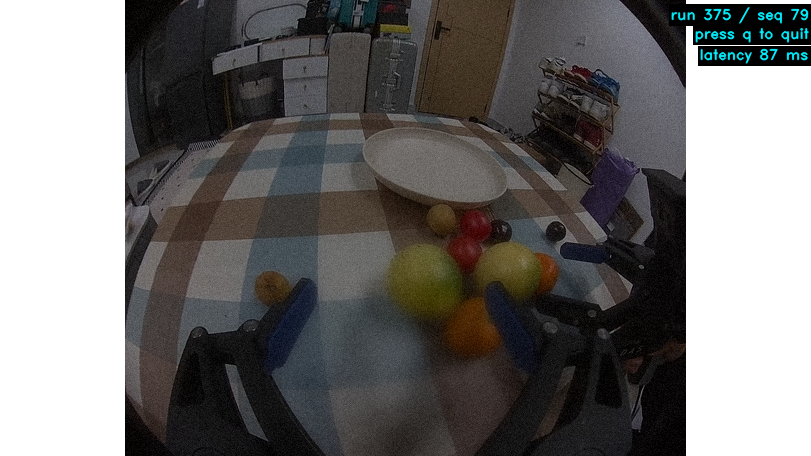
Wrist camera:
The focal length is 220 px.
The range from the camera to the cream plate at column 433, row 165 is 36.0 cm.
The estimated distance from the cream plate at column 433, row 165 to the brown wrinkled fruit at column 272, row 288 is 30.8 cm.
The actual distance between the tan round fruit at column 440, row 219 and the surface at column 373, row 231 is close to 7.4 cm.
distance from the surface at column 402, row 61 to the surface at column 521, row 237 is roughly 173.5 cm
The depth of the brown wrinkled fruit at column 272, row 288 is 13.6 cm.
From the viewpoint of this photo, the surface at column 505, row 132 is 204.2 cm away.
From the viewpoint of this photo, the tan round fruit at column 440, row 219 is 22.4 cm away.
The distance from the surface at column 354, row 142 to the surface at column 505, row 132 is 223.4 cm.
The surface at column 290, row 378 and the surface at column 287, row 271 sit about 9.8 cm from each other.
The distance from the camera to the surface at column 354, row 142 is 38.6 cm.
